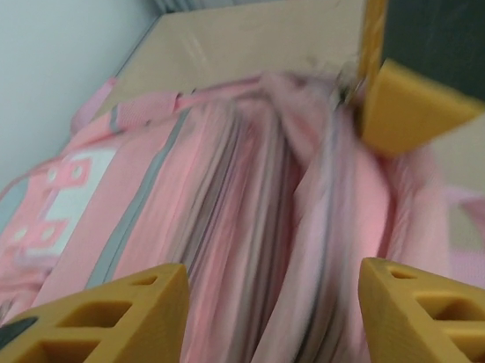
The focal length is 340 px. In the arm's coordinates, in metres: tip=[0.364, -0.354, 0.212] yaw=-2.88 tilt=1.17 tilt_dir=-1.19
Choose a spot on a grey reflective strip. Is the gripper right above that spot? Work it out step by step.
Grey reflective strip: pixel (2, 215)
Where the gripper would land: below the picture
Offset right in the picture ≈ -0.314 m
Offset up in the picture ≈ 0.132 m
Picture right, in the arm's axes = (cos(yaw), sin(yaw)) = (cos(-2.88), sin(-2.88)) = (-0.966, -0.259)
Picture up, in the arm's axes = (-sin(yaw), cos(yaw)) = (0.259, -0.966)
Move = offset right × picture right + offset up × picture up = -0.314 × (-0.966, -0.259) + 0.132 × (0.259, -0.966) = (0.338, -0.046) m
New position = tip + move = (0.364, -0.354) + (0.338, -0.046) = (0.702, -0.400) m
Distance to move = √(0.338² + (-0.046)²) = 0.341 m
Lined up (within 0.02 m)? 0.341 ≥ 0.02, so no
